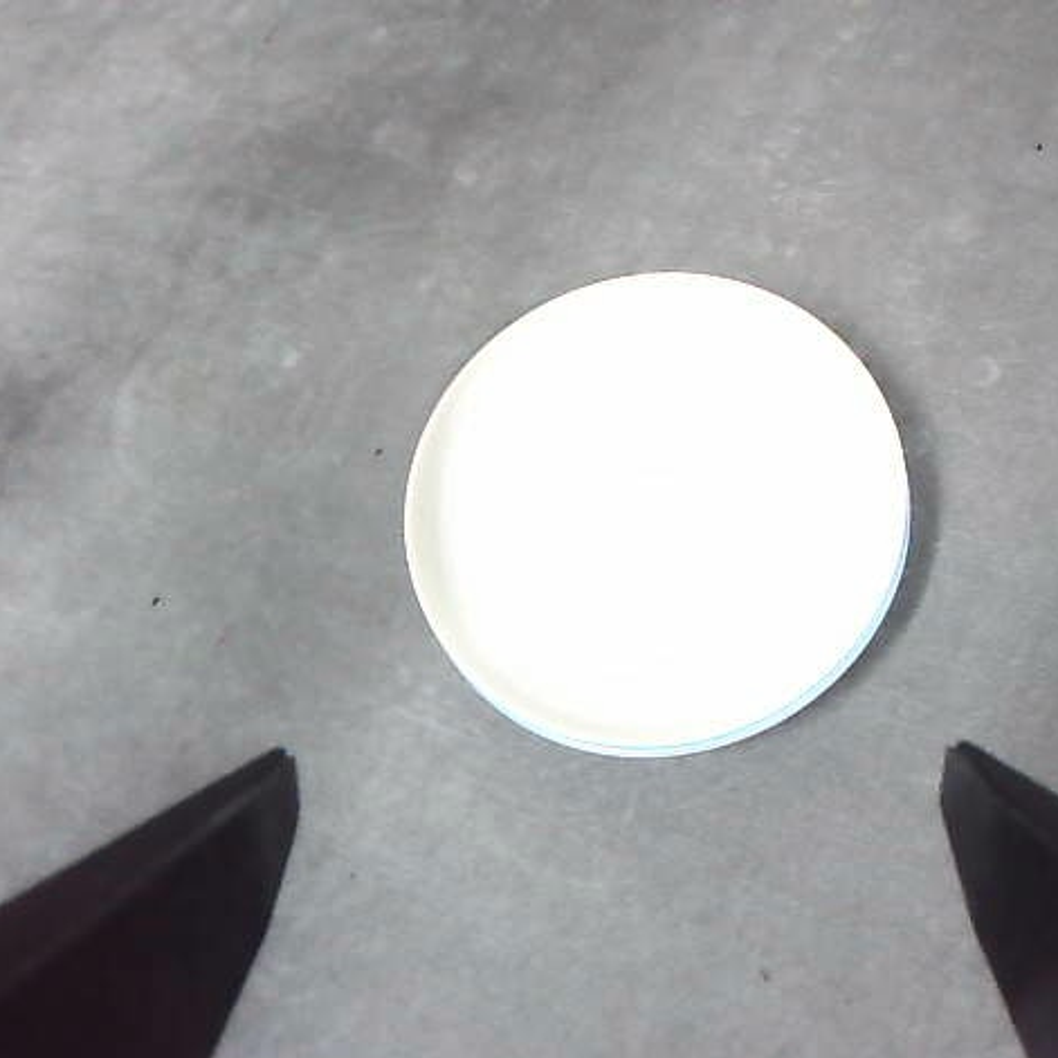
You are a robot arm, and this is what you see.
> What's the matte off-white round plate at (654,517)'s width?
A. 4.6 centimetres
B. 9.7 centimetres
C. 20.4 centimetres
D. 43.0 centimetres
C. 20.4 centimetres
